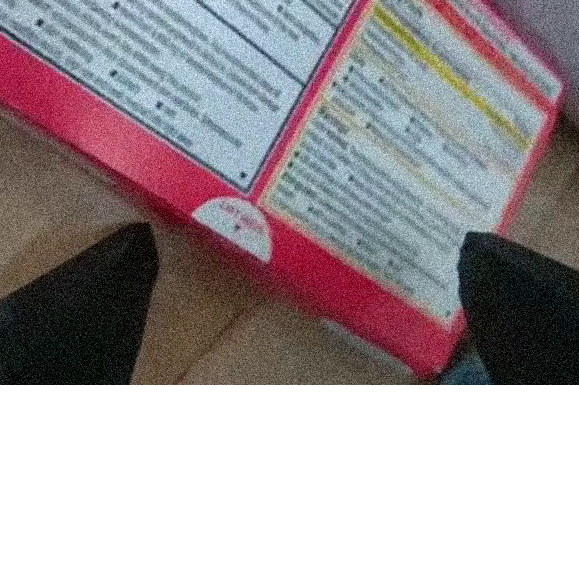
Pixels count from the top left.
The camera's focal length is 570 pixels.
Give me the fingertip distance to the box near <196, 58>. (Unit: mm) 42
